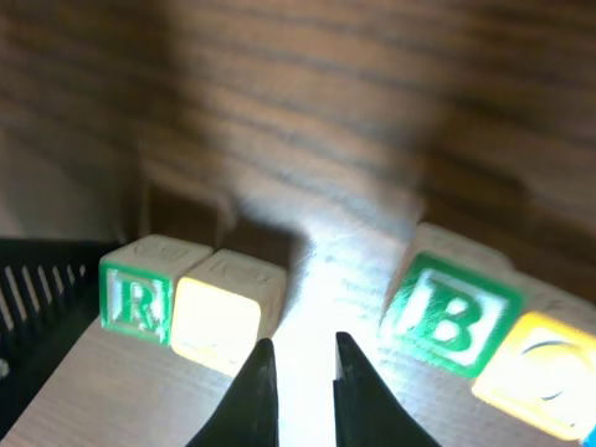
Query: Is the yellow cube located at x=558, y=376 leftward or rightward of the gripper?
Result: Right.
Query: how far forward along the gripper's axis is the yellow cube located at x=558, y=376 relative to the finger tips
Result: About 0.8cm.
